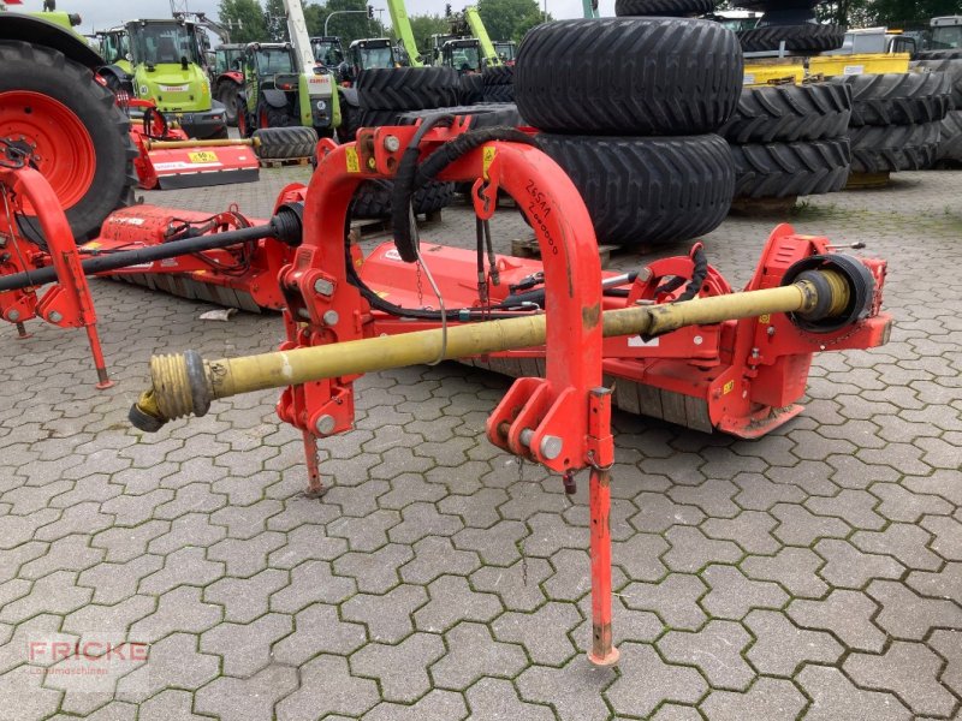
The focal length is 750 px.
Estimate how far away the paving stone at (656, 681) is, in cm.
188.9
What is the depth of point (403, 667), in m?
1.999
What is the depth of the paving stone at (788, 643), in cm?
198.8
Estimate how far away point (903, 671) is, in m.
1.881
